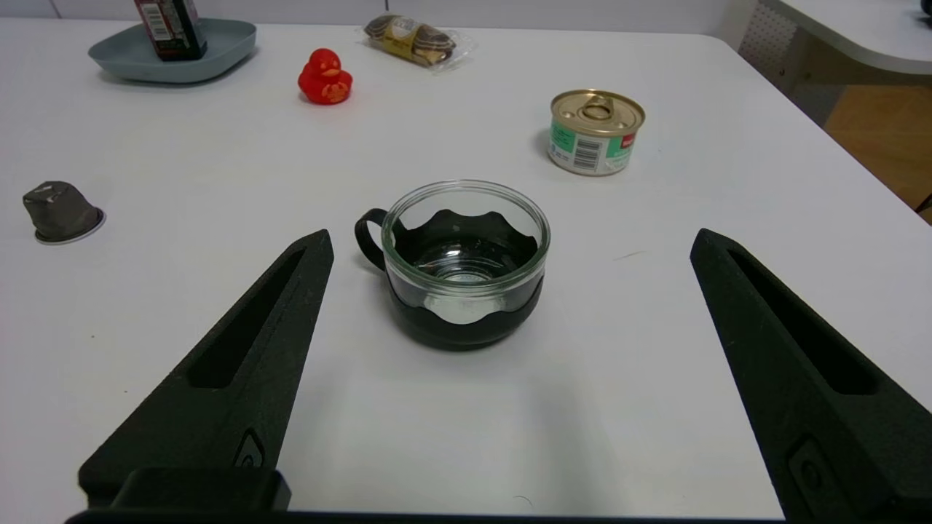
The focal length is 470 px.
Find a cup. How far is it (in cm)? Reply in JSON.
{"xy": [461, 257], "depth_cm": 25.6}
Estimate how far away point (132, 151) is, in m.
0.356
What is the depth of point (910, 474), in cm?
6.1
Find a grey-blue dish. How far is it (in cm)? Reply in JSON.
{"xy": [121, 53], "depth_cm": 46.5}
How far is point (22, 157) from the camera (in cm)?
34.7
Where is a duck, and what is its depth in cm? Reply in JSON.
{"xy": [325, 82], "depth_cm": 40.0}
